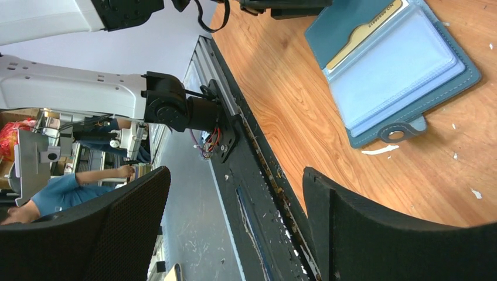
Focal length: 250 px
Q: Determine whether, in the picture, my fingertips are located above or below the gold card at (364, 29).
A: below
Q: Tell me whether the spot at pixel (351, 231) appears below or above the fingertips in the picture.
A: below
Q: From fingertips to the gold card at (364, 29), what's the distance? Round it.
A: 7 inches
